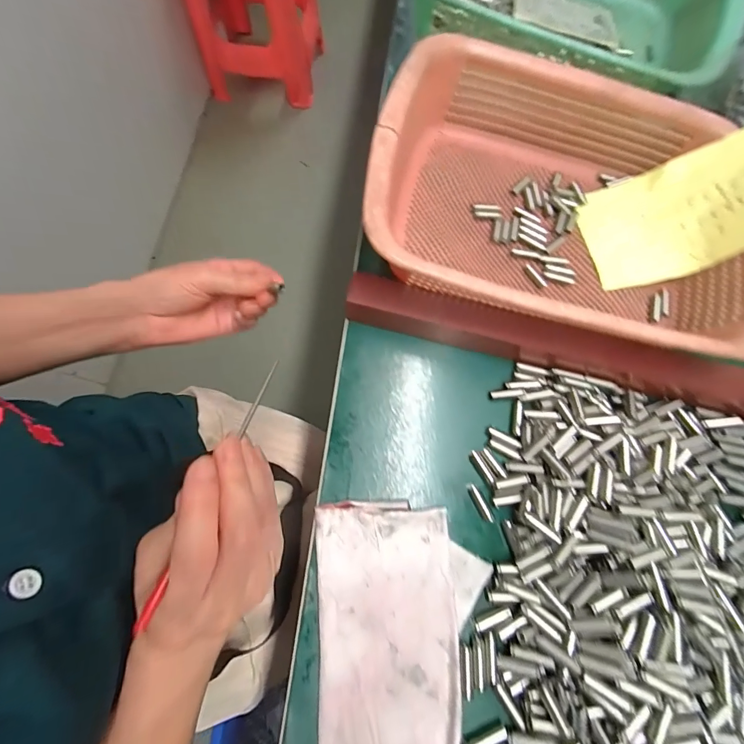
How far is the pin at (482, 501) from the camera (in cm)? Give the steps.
Edges: (469, 484), (492, 523)
True size ≈ 3.2 cm
Apparent size = √((492 - 469)² + (523 - 484)²) = 45 px
Focal length ≈ 370 px
Depth = focal length · true size / apparent size = 370 · 3.2 / 45 = 26.3 cm
